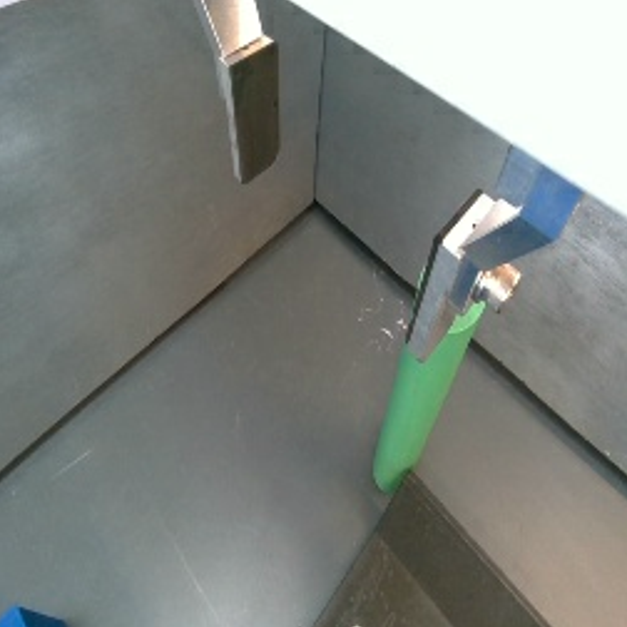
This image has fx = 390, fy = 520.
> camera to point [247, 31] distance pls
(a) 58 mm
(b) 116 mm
(b)
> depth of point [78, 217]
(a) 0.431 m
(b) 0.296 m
(b)
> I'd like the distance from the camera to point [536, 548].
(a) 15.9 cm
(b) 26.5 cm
(b)
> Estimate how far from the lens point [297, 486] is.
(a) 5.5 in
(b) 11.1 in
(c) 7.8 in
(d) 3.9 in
(b)
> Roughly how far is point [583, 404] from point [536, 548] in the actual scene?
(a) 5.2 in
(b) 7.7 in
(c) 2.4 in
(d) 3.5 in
(d)
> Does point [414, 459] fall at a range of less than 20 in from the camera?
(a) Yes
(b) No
(a)
